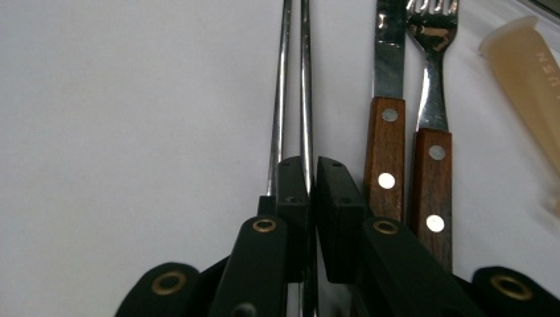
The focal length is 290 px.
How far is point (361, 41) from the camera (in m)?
0.136
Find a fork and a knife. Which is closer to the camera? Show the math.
Fork: pixel (432, 17), depth ≈ 13.4 cm
Knife: pixel (383, 171), depth ≈ 10.6 cm
Compare the depths: 10.6 < 13.4
Answer: knife
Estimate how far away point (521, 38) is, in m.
0.113
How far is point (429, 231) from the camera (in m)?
0.099
